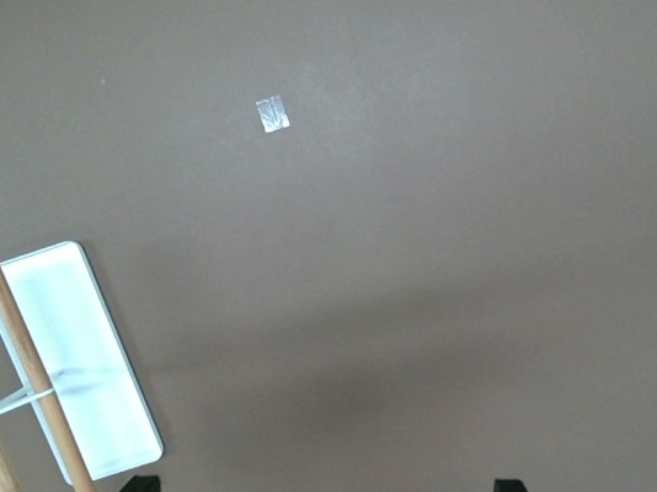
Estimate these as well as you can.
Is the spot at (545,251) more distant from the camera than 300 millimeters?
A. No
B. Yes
B
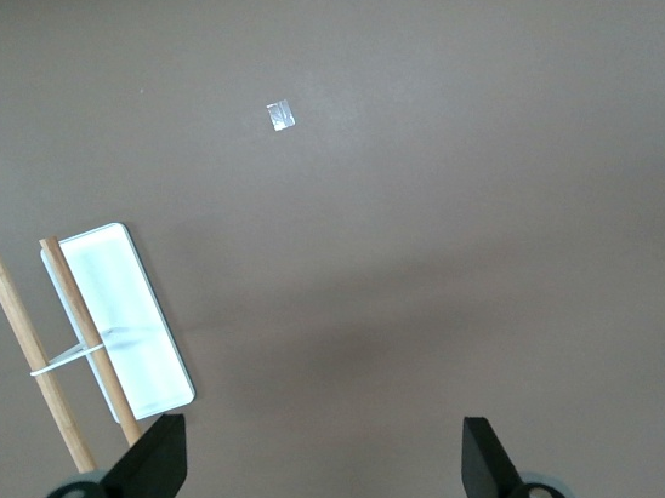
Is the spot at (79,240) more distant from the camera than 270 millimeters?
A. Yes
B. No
A
